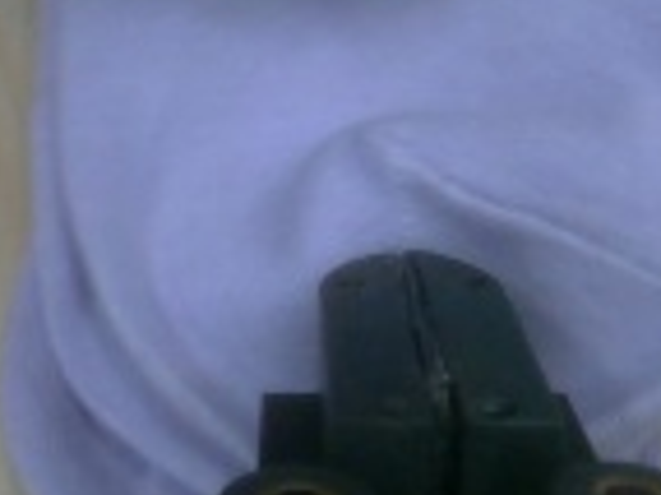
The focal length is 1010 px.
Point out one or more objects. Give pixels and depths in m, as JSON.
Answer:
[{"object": "cloth", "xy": [418, 62], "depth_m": 0.116}]

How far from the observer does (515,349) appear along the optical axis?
0.266ft

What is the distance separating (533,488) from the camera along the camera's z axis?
0.232ft

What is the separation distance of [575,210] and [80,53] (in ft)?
0.226

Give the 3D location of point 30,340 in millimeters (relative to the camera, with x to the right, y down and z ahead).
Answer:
(-36, 11, 121)

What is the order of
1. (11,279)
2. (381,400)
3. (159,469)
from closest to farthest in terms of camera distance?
(381,400) < (159,469) < (11,279)

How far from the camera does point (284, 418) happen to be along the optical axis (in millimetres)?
81

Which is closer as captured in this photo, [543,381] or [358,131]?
[543,381]

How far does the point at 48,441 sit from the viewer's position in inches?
4.39

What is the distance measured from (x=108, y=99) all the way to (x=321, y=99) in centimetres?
2.6

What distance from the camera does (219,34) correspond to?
0.122 m

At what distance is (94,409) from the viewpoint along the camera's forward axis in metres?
0.101

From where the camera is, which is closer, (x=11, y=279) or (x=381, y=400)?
(x=381, y=400)

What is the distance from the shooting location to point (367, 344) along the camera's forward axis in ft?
0.272

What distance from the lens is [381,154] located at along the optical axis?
0.106 meters

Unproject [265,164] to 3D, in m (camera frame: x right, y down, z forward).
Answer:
(-0.007, -0.009, 0.110)

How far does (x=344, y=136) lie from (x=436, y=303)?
28 millimetres

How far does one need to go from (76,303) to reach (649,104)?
2.56 inches
